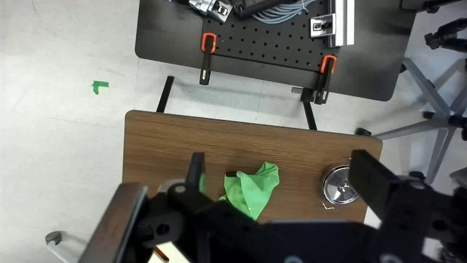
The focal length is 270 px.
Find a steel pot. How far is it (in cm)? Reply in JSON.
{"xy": [339, 186], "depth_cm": 66.7}
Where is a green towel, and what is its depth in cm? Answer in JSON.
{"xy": [257, 188], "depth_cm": 64.5}
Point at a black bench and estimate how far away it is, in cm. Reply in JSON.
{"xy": [369, 69], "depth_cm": 62.6}
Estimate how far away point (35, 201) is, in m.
1.451
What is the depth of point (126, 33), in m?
1.301
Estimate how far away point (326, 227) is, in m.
0.099
